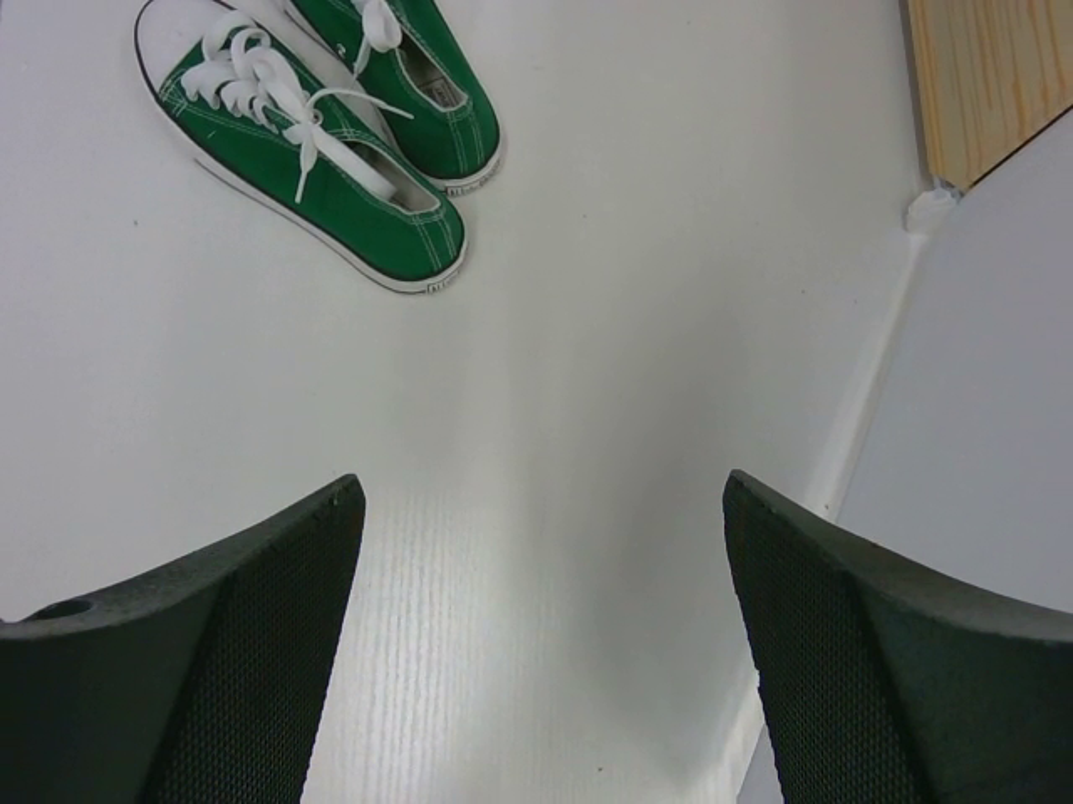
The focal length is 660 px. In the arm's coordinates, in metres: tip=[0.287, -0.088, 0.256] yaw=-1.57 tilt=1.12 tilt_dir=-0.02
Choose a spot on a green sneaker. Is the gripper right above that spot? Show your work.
Green sneaker: pixel (262, 126)
Spot straight below the gripper: (524, 533)
Offset right in the image ~ -0.154 m
Offset up in the image ~ 0.229 m
Image right, in the arm's axes = (cos(yaw), sin(yaw)) = (cos(-1.57), sin(-1.57)) = (0.001, -1.000)
Image up, in the arm's axes = (-sin(yaw), cos(yaw)) = (1.000, 0.001)
Move = offset right * image right + offset up * image up = -0.154 * (0.001, -1.000) + 0.229 * (1.000, 0.001) = (0.229, 0.154) m
New position = tip + move = (0.287, -0.088) + (0.229, 0.154) = (0.516, 0.066) m
Length of the move = sqrt(0.229**2 + 0.154**2) = 0.276 m
Lined up (within 0.02 m)? 0.276 >= 0.02, so no
